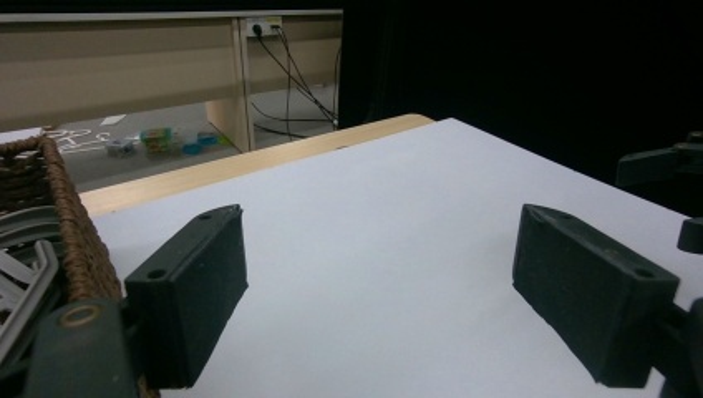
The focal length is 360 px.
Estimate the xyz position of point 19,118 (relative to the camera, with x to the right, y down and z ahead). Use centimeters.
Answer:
(-119.8, -29.0, 128.8)

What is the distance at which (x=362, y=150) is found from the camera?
589 mm

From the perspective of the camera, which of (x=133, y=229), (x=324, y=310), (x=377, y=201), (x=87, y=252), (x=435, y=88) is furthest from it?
(x=435, y=88)

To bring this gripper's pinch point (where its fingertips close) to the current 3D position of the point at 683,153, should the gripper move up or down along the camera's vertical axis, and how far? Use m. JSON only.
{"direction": "up", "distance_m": 0.042}

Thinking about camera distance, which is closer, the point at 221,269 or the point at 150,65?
the point at 221,269

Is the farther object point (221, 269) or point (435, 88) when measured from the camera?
point (435, 88)

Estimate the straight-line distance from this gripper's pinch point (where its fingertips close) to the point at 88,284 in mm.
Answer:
151

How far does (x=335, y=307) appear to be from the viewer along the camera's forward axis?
1.053 ft

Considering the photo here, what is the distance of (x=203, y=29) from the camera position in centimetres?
150.1

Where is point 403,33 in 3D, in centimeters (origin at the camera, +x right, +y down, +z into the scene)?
(21.0, -65.8, 143.0)

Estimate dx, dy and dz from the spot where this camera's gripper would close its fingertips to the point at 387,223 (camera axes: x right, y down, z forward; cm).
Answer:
(3.3, 2.1, 31.6)

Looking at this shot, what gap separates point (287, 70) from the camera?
1793mm

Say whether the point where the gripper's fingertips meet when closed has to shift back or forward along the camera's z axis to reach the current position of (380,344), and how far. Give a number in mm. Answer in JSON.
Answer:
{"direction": "forward", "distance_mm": 180}

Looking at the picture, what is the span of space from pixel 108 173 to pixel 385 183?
169.7 centimetres

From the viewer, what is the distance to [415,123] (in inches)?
29.26

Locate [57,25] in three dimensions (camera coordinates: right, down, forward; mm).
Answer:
(-1010, -595, 1226)

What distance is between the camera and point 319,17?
1763 millimetres

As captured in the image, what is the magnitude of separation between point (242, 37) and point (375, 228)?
1.484 metres

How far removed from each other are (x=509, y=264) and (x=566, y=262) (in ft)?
1.082

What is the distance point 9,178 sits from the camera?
0.283 m

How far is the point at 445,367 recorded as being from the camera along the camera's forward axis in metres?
0.280

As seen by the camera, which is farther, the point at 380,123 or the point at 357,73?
the point at 357,73

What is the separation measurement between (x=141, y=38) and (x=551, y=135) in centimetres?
150.8

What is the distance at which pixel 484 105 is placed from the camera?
1192 millimetres

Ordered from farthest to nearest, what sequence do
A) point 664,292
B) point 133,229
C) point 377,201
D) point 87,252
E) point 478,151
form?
point 478,151, point 377,201, point 133,229, point 87,252, point 664,292

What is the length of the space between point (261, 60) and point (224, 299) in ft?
5.913

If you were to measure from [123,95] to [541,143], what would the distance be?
1.566 metres
